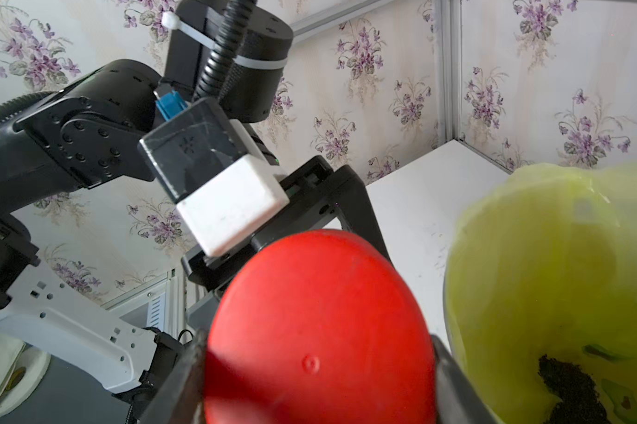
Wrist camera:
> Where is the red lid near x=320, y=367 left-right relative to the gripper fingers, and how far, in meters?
0.001 m left.
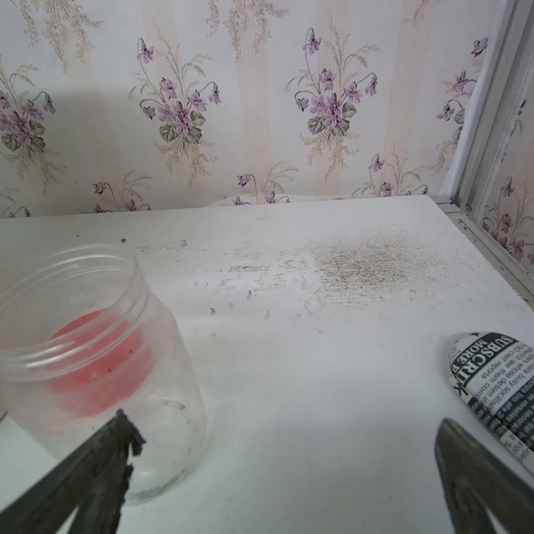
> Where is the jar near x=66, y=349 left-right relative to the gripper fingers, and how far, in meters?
0.082 m left.
